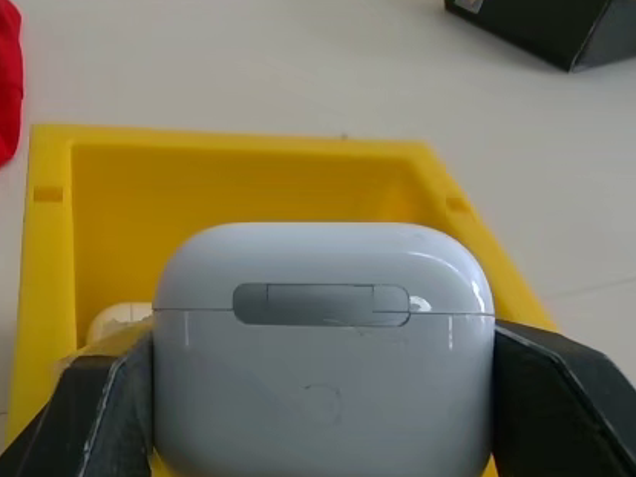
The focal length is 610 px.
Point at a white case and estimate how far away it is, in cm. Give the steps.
Location: (321, 370)
Edge pixels: (155, 371), (491, 371)
Size in pixels = 491 − 155 = 336 px
True size ≈ 4.9 cm
Depth = focal length × true size ÷ size in pixels = 610 × 4.9 ÷ 336 = 8.9 cm
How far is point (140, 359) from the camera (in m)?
0.088
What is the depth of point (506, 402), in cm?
8.5
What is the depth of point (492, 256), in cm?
16.7
